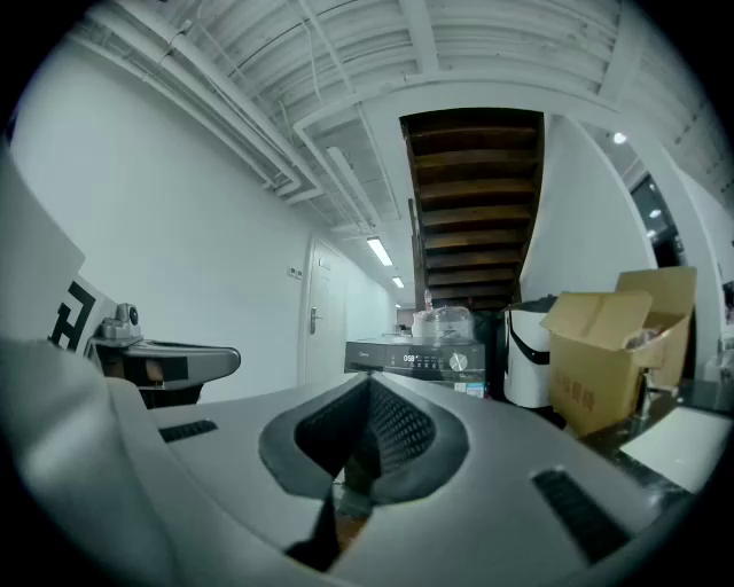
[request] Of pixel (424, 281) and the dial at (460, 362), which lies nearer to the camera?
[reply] the dial at (460, 362)
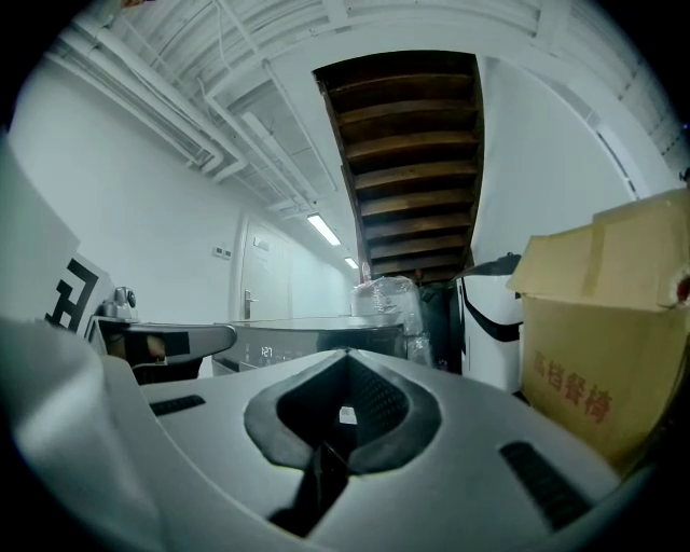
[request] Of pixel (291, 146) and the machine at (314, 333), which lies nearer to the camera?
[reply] the machine at (314, 333)
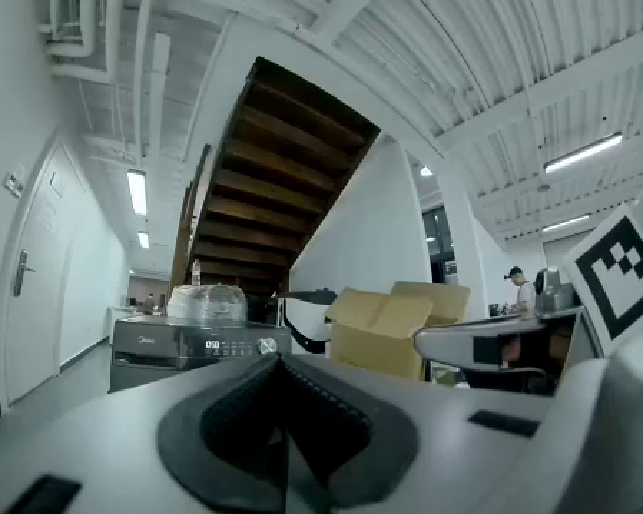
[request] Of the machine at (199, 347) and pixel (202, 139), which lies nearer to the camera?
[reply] the machine at (199, 347)
